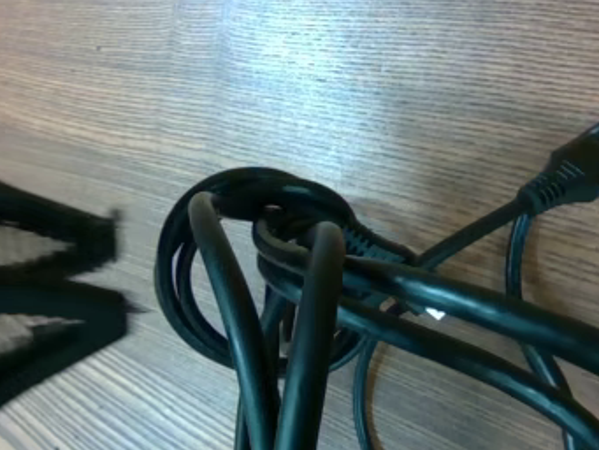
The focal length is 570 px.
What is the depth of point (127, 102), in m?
0.338
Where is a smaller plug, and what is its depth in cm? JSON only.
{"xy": [589, 167], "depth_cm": 19.3}
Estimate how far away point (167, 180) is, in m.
0.325
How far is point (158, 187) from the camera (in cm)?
33.0
